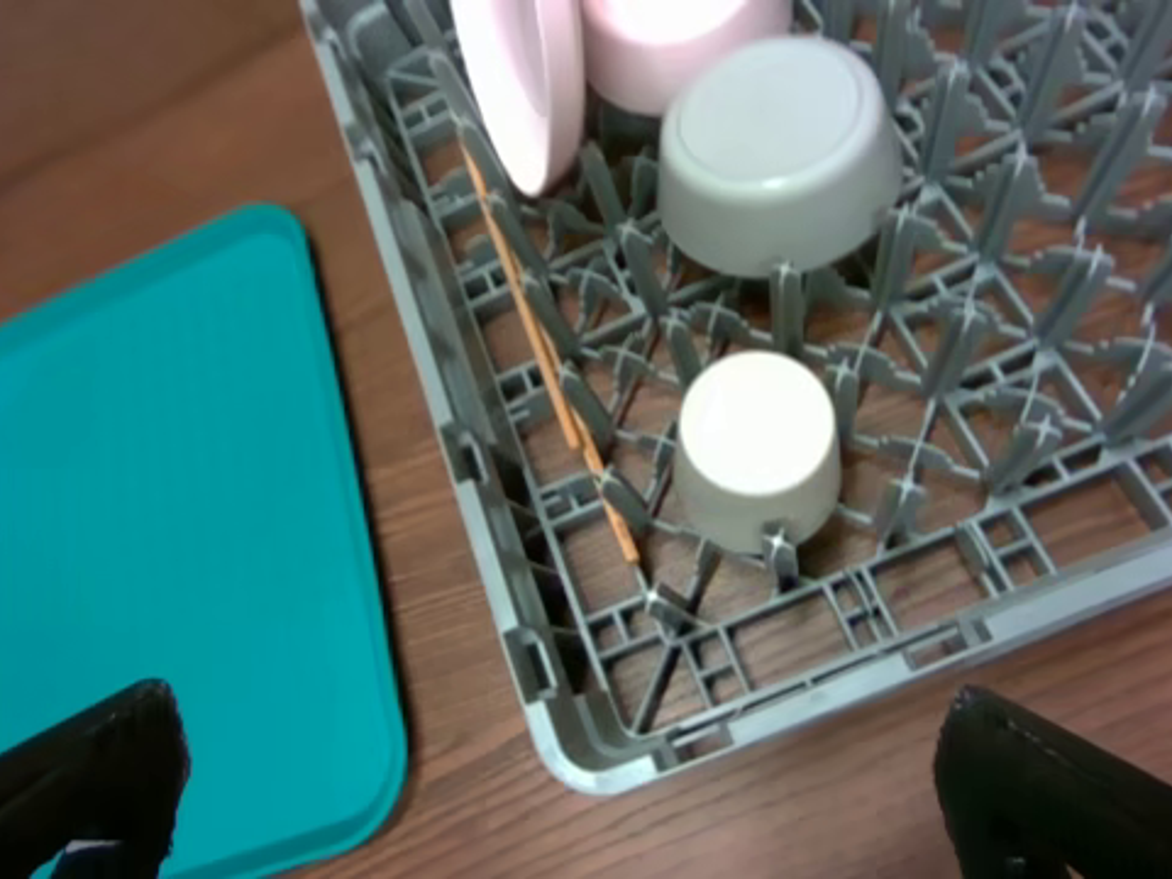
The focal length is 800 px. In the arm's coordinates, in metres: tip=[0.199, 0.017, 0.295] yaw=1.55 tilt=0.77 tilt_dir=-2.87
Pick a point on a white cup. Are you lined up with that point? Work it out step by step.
White cup: at (755, 462)
Spot straight below the gripper: (726, 694)
Gap right in the image ≈ 0.022 m
Gap up in the image ≈ 0.081 m
Image right, in the arm's axes = (cos(yaw), sin(yaw)) = (cos(1.55), sin(1.55)) = (0.021, 1.000)
Image up, in the arm's axes = (-sin(yaw), cos(yaw)) = (-1.000, 0.021)
Move = gap right × image right + gap up × image up = 0.022 × (0.021, 1.000) + 0.081 × (-1.000, 0.021) = (-0.081, 0.024) m
New position = tip + move = (0.199, 0.017) + (-0.081, 0.024) = (0.118, 0.041) m
Length of the move = √((-0.081)² + 0.024²) = 0.084 m
Lined up (within 0.02 m)? 0.084 ≥ 0.02, so no
